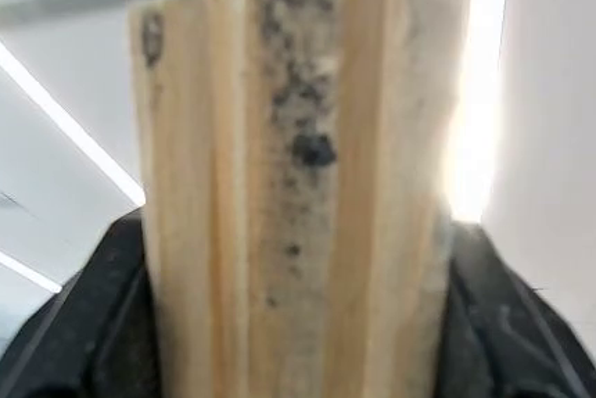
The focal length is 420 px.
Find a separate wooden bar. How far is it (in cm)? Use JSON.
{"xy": [297, 97], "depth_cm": 5.7}
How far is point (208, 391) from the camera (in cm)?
6.6
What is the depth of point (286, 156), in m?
0.059
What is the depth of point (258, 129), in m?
0.059
